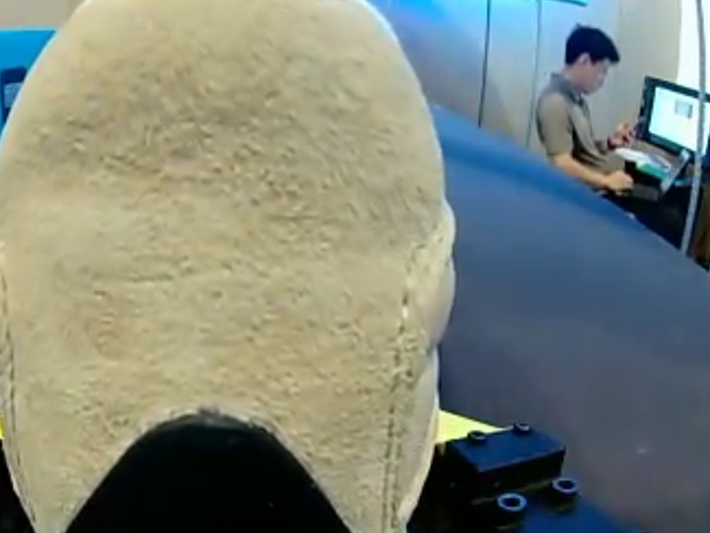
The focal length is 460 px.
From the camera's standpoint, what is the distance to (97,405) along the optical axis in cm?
5.2

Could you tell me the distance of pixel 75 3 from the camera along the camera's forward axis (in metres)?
2.007

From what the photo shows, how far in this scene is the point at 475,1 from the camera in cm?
190.2

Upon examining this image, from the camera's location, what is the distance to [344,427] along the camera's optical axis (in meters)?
0.062

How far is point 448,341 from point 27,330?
0.180 meters

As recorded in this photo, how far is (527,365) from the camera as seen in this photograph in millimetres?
196

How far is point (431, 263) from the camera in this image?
0.066m

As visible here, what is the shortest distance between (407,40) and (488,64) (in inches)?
16.29

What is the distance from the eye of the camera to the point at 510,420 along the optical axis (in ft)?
0.540

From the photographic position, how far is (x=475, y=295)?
0.247 meters

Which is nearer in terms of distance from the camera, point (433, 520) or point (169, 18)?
point (169, 18)

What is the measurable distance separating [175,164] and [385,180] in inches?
1.09

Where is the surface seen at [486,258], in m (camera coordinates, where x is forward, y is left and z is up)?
(0.292, -0.086, 0.004)

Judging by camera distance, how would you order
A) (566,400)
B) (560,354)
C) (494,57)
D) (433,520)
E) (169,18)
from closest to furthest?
(169,18) < (433,520) < (566,400) < (560,354) < (494,57)

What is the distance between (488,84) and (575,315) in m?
2.120

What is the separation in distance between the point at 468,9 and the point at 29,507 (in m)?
2.326

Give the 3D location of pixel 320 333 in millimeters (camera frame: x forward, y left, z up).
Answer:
(60, 4, -9)

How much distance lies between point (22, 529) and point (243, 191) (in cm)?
7.5

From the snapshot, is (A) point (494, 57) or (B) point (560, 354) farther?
(A) point (494, 57)

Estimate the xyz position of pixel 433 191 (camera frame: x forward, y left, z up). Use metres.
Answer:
(0.066, -0.012, 0.011)

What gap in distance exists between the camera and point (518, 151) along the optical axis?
628mm

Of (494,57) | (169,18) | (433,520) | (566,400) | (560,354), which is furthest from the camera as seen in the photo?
(494,57)
